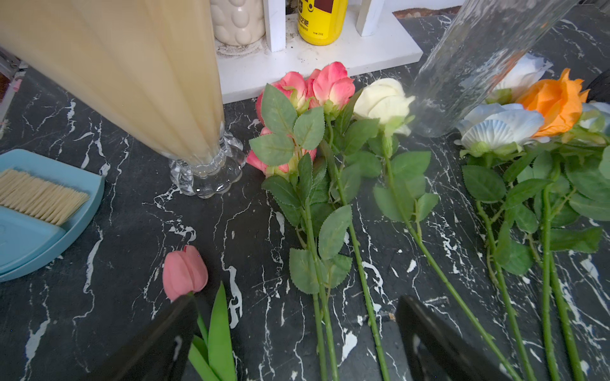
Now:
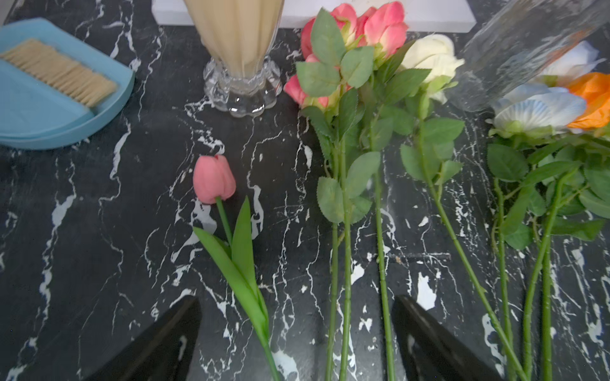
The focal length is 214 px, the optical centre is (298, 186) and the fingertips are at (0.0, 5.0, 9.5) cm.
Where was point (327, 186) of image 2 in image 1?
[298, 258]
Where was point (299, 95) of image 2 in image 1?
[261, 165]
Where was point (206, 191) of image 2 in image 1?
[174, 291]
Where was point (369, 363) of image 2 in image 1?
out of view
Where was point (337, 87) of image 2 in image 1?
[293, 154]
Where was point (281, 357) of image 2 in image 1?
out of view
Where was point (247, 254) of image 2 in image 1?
[225, 352]
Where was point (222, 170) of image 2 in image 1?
[190, 264]
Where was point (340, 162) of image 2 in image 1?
[308, 228]
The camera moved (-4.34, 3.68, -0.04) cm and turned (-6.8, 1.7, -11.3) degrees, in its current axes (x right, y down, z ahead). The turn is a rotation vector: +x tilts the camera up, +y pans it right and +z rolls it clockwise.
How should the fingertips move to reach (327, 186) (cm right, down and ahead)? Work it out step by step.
In image 1: (298, 258)
Lens distortion: small
With the camera's turn undone = (298, 258) rotated by (6.8, -1.7, 11.3) degrees = (281, 229)
Parallax in x = 281 - 327 = -46 px
Pixels from centre = 281 - 298 = -17 px
Depth = (focal length * move right - pixels from centre * move ahead) / parallax = (214 * (-4.34) - (-17) * (-0.04)) / (-46) = (-928.76 - 0.68) / (-46) = -929.44 / (-46) = 20.2 cm
Right of the camera = (x - centre x) * depth / focal length = (327 - 298) * 20.2 / 214 = 2.7 cm
Down from the camera = (y - centre y) * depth / focal length = (186 - 186) * 20.2 / 214 = 0.0 cm
Offset = (right, down, depth) - fingertips = (2.7, 0.0, 20.2) - (0.0, 5.0, 9.5) = (2.7, -5.0, 10.7) cm
Between the fingers? no
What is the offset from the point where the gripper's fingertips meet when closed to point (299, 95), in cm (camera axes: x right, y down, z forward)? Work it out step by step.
In image 1: (261, 165)
Lens distortion: small
With the camera's turn undone = (261, 165) rotated by (6.8, -1.7, 11.3) degrees = (261, 131)
Parallax in x = 261 - 299 = -38 px
Pixels from centre = 261 - 298 = -37 px
Depth = (focal length * move right - pixels from centre * move ahead) / parallax = (214 * (-4.34) - (-37) * (-0.04)) / (-38) = (-928.76 - 1.48) / (-38) = -930.24 / (-38) = 24.5 cm
Right of the camera ≈ 0.1 cm
Down from the camera ≈ -9.7 cm
Offset = (right, down, depth) - fingertips = (0.1, -9.7, 24.5) - (0.0, 5.0, 9.5) = (0.1, -14.7, 15.0) cm
Between the fingers? no
